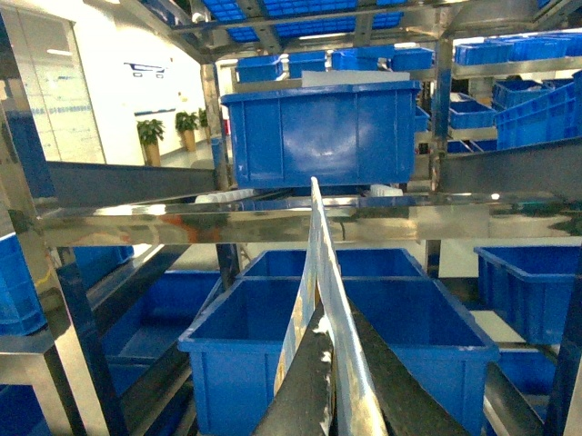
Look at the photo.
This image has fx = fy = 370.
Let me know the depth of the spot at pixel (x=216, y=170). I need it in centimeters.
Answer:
The camera is 107.9 centimeters from the spot at pixel (x=216, y=170).
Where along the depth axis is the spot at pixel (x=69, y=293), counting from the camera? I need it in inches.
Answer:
Estimated at 18.3 inches.
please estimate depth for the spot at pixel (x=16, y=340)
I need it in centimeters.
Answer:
Around 53.8 centimeters.
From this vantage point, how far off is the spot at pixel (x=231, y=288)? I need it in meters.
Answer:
Somewhere near 0.825 meters.
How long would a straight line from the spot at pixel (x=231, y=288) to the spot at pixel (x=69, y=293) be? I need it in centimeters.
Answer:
Around 39.1 centimeters, point to point.
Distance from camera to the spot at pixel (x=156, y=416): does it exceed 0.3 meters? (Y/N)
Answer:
Y
